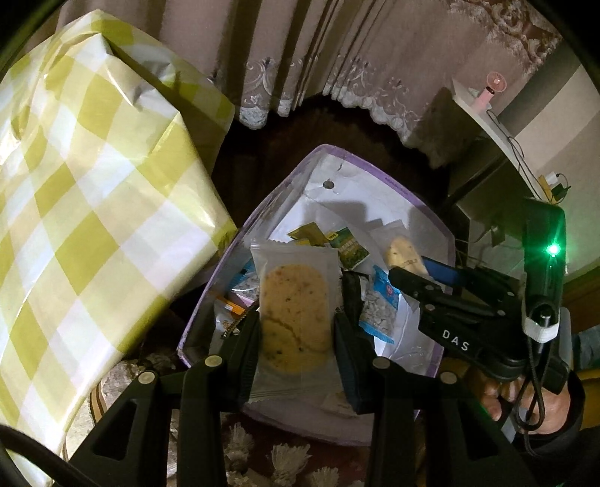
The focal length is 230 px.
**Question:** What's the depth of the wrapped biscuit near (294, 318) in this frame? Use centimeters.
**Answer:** It's 11 centimeters away.

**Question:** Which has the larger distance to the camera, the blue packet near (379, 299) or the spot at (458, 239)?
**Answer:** It's the spot at (458, 239).

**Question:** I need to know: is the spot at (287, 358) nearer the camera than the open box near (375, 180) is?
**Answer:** Yep.

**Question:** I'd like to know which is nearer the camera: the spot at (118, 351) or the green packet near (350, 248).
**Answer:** I'd say the spot at (118, 351).

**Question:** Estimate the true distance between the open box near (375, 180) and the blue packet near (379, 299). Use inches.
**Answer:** Somewhere around 7 inches.

